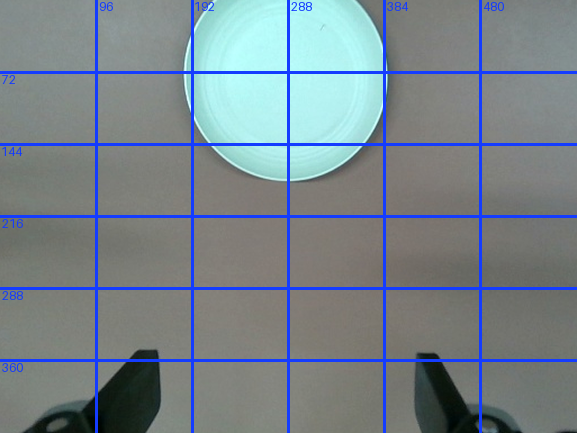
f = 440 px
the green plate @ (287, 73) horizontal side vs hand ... left
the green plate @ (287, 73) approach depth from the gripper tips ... 14.2 in
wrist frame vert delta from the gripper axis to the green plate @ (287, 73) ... 6.7 in up
